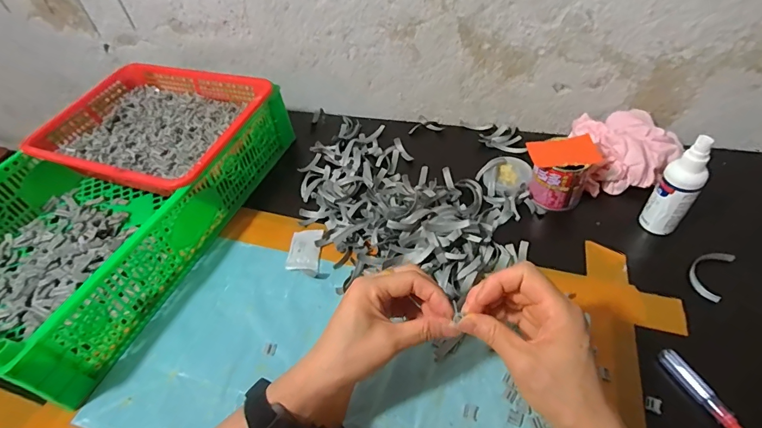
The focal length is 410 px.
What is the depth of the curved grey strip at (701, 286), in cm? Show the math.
Edge pixels: (726, 253), (709, 301)
True span: about 5.7 cm
Span in the image = sqrt((726 - 709)^2 + (301 - 253)^2) = 51 px
Distance = focal length * true span / span in the image = 410 * 5.7 / 51 = 45.8 cm
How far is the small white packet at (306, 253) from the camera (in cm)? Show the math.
Edge pixels: (316, 229), (310, 276)
True span: about 6.1 cm
Span in the image = sqrt((316 - 310)^2 + (276 - 229)^2) = 47 px
Distance = focal length * true span / span in the image = 410 * 6.1 / 47 = 53.2 cm
